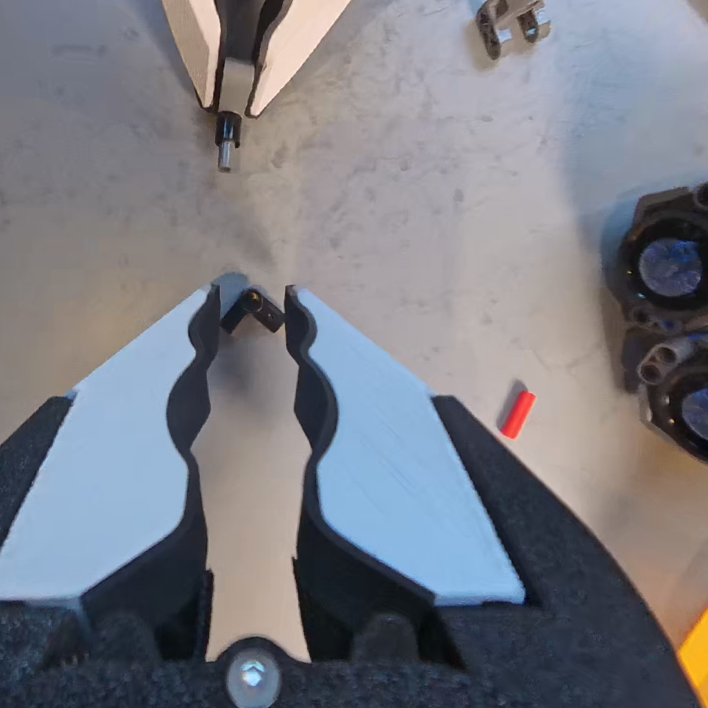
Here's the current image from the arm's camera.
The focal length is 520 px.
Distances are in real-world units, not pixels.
point <564, 55> → point <351, 491> length: 16cm
distance from camera to point <564, 55>: 17cm
direct distance point <171, 346>–point <698, 498>: 19cm
viewer distance to point <351, 491>: 8cm
